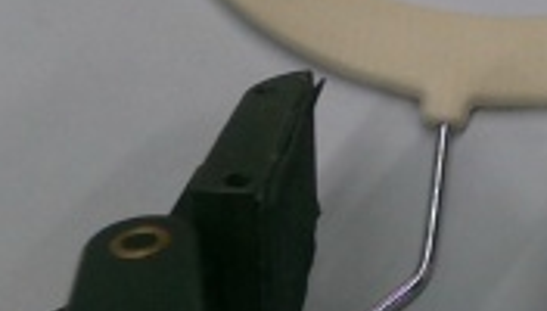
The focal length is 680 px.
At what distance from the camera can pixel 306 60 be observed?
0.13 metres

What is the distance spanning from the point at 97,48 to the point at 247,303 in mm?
81

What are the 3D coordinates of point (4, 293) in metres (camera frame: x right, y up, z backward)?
(-0.044, -0.023, -0.123)

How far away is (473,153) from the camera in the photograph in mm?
120

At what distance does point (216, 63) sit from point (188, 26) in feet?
0.04

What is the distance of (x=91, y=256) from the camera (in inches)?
2.78

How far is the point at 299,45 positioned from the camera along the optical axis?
0.430ft

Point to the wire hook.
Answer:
(436, 203)

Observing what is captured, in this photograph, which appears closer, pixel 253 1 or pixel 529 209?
pixel 529 209

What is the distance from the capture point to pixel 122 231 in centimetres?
7.4

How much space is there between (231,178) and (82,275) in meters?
0.02

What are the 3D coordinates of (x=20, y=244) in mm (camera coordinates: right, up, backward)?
(-43, -15, -126)

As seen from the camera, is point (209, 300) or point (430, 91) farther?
point (430, 91)

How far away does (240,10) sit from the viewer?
13.6cm

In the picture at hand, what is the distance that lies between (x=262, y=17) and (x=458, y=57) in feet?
0.13

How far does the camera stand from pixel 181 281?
0.215 ft

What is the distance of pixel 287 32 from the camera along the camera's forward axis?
0.13 m
